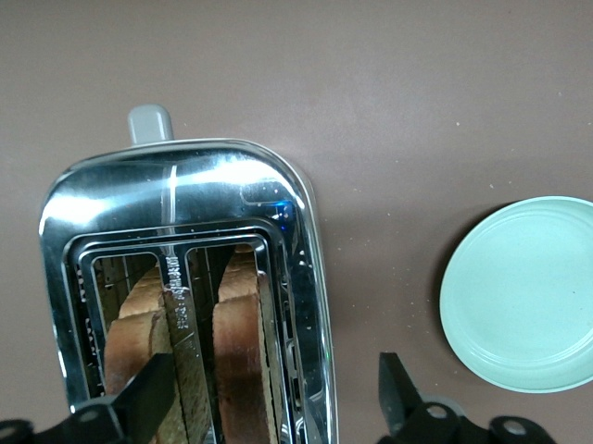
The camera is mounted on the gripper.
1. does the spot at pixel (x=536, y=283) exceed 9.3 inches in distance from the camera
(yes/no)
Yes
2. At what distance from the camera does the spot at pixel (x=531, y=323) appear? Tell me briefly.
Looking through the camera, the spot at pixel (x=531, y=323) is about 14.4 inches away.
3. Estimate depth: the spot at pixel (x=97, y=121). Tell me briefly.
The range from the camera to the spot at pixel (x=97, y=121) is 14.2 inches.
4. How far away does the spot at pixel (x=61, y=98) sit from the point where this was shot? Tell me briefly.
From the lens, the spot at pixel (x=61, y=98) is about 14.1 inches away.
